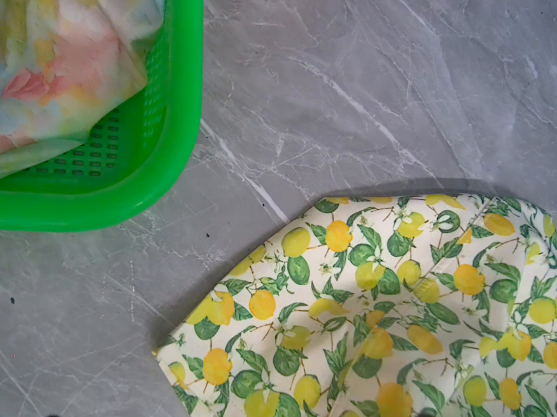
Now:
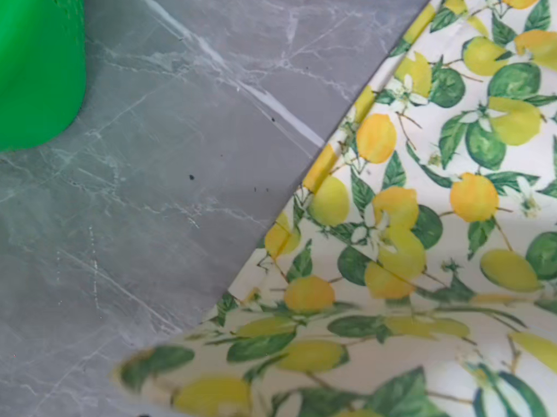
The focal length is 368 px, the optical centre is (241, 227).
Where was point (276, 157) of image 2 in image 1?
[263, 230]
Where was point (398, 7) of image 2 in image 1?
[341, 148]
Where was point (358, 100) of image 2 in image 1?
[312, 205]
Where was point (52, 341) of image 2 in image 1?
[95, 343]
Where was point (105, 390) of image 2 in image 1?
[135, 380]
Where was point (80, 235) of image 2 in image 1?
[122, 266]
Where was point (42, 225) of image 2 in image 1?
[92, 256]
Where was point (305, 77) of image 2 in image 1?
[284, 181]
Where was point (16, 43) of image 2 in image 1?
[176, 178]
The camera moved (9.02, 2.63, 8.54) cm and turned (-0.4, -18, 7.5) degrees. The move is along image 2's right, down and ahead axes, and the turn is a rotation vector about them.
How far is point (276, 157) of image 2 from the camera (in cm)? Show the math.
In image 1: (263, 230)
Lens distortion: small
Without the rotation = (263, 230) rotated by (0.4, 18, -7.5) degrees = (385, 216)
Disparity in x = 385 − 276 = 109 px
Pixels from centre = 385 − 241 = 144 px
Depth = (focal length × move right − pixels from centre × move ahead) / disparity = (368 × 9.02 − 144 × 8.54) / 109 = (3319.36 − 1229.76) / 109 = 2089.6 / 109 = 19.2 cm
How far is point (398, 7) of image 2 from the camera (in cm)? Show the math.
In image 1: (341, 148)
Lens distortion: small, but non-square pixels can throw off triangulation
Depth ≈ 19.8 cm
